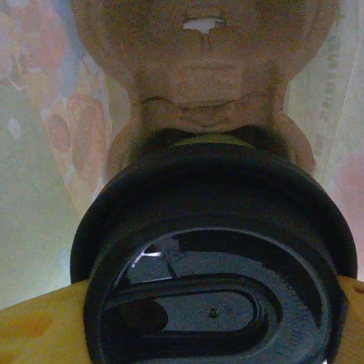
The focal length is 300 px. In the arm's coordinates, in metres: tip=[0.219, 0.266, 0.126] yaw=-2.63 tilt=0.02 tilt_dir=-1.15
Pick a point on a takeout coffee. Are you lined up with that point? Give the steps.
Takeout coffee: at (215, 258)
Spot straight below the gripper: (215, 295)
Gap right in the picture ~ -0.001 m
Gap up in the picture ~ 0.026 m
Picture right, in the arm's axes = (cos(yaw), sin(yaw)) = (cos(-2.63), sin(-2.63)) = (-0.872, -0.490)
Picture up, in the arm's axes = (-sin(yaw), cos(yaw)) = (0.490, -0.872)
Move = gap right * picture right + gap up * picture up = -0.001 * (-0.872, -0.490) + 0.026 * (0.490, -0.872) = (0.014, -0.022) m
Target = tip + move = (0.219, 0.266) + (0.014, -0.022) = (0.233, 0.244) m
Distance to move = sqrt(0.014**2 + (-0.022)**2) = 0.026 m
Lined up (within 0.02 m)? 0.026 >= 0.02, so no
